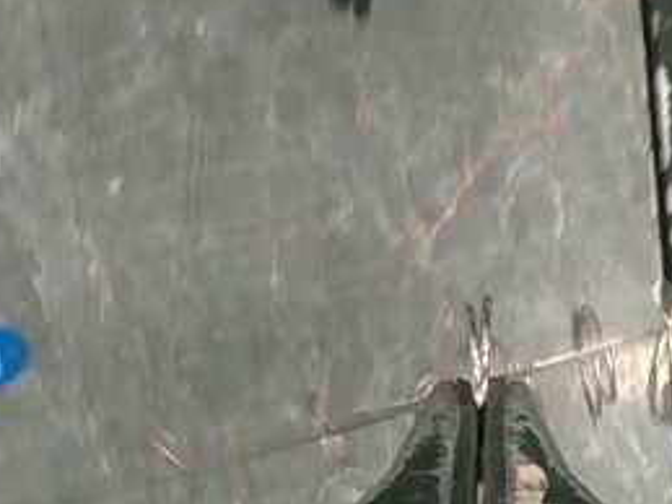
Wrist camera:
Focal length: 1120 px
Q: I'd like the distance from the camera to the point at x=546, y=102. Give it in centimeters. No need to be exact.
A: 47 cm.
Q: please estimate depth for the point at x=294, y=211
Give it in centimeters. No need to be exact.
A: 47 cm.
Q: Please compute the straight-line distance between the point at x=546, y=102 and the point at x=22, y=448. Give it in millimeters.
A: 251 mm.
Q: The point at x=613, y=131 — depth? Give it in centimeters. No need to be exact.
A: 47 cm.
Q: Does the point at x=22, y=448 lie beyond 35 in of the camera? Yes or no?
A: No.
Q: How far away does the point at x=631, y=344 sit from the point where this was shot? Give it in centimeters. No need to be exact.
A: 44 cm.
